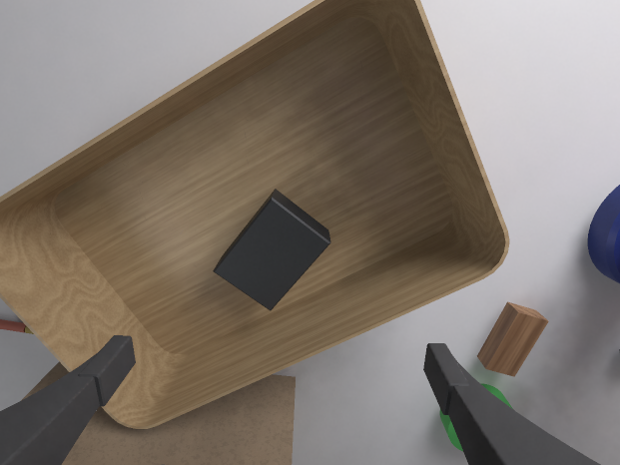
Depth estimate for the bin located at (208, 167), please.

~0.239 m

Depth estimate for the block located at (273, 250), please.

~0.229 m

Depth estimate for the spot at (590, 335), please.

~0.288 m

